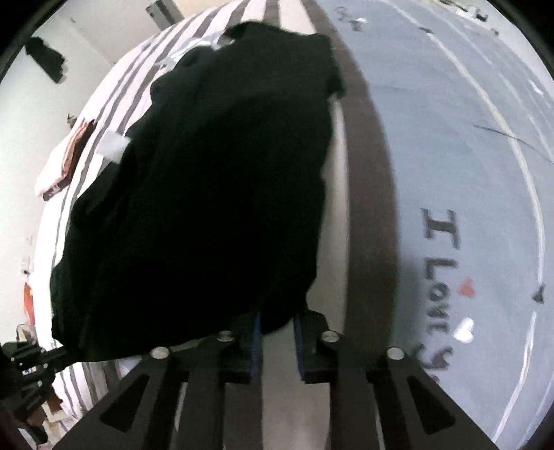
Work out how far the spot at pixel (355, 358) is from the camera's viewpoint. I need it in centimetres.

About 6 centimetres.

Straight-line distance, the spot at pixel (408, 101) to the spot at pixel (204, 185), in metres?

About 0.24 metres.

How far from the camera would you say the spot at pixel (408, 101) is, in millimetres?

About 171 millimetres.

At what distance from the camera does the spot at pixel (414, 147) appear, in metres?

About 0.16 metres.

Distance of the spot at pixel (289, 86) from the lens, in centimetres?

About 16 centimetres.

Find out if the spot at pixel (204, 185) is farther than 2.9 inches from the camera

Yes.

